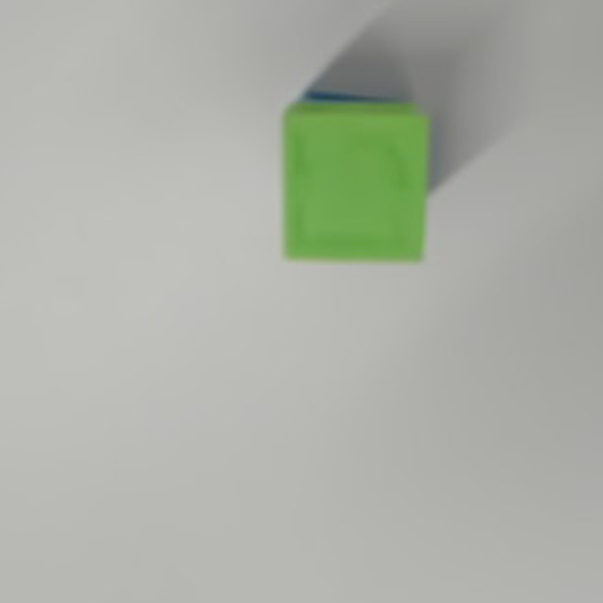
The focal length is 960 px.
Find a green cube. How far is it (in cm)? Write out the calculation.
Position in the image: (355, 153)
Edge pixels: (286, 178), (427, 181)
Size in the image = √((427 - 286)² + (181 - 178)²) = 141 px
Physical size ≈ 5.2 cm
Depth = focal length × physical size / size in the image = 960 × 5.2 / 141 = 35.4 cm
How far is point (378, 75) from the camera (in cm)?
44.6
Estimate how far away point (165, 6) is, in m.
0.437
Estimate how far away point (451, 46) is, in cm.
44.2
